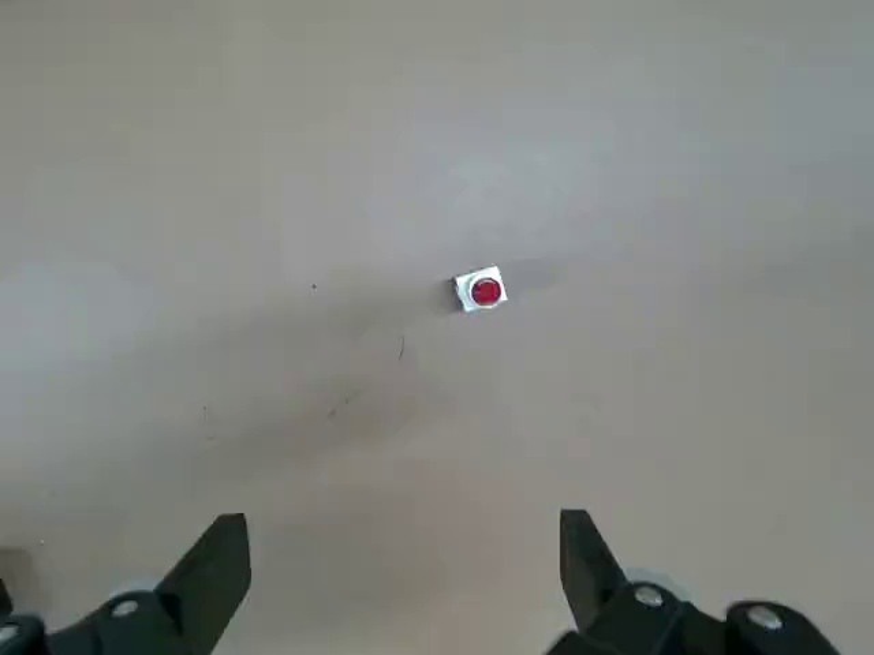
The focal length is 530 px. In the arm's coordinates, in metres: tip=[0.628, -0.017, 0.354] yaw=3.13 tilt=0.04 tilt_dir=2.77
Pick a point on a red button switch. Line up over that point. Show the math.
Red button switch: pixel (481, 289)
Where the gripper would land: (416, 339)
Offset right in the image: about 0.054 m
Offset up in the image: about 0.050 m
Image right, in the arm's axes = (cos(yaw), sin(yaw)) = (cos(3.13), sin(3.13)) = (-1.000, 0.012)
Image up, in the arm's axes = (-sin(yaw), cos(yaw)) = (-0.012, -1.000)
Move = offset right * image right + offset up * image up = 0.054 * (-1.000, 0.012) + 0.050 * (-0.012, -1.000) = (-0.055, -0.049) m
Target = tip + move = (0.628, -0.017) + (-0.055, -0.049) = (0.573, -0.066) m
Length of the move = sqrt((-0.055)^2 + (-0.049)^2) = 0.074 m
Lined up before the move (within 0.02 m)? 0.074 >= 0.02, so no
